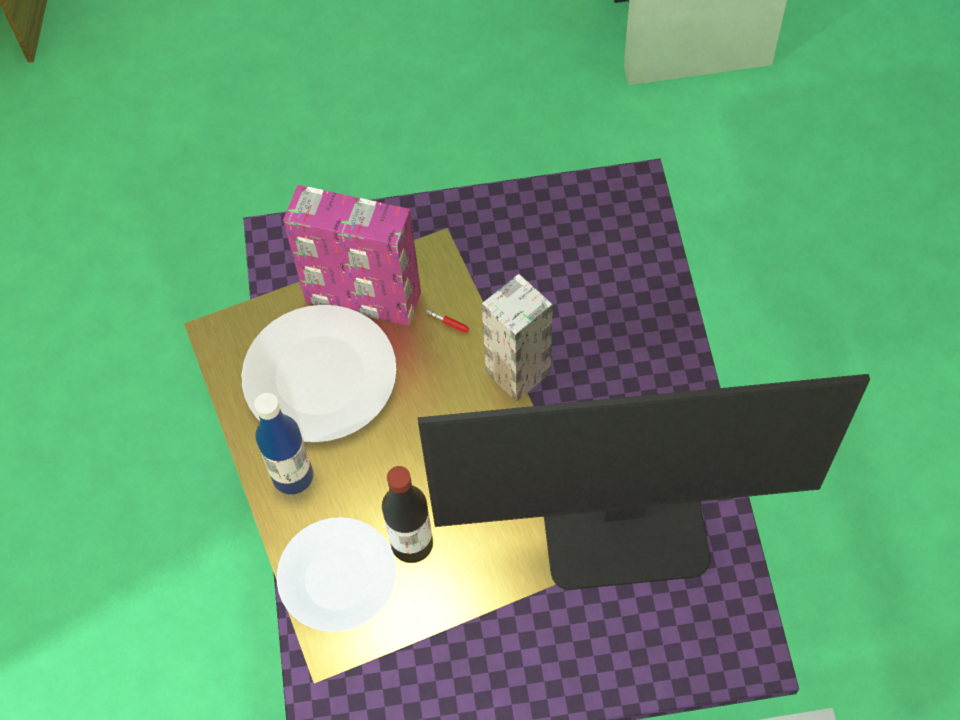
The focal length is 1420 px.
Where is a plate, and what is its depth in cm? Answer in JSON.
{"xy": [336, 574], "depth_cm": 195.4}
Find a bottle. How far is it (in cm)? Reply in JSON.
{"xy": [282, 447], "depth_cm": 188.9}
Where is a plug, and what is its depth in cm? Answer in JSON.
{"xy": [450, 321], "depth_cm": 213.0}
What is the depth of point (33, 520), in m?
2.709
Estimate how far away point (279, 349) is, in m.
2.121
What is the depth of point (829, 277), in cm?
291.0
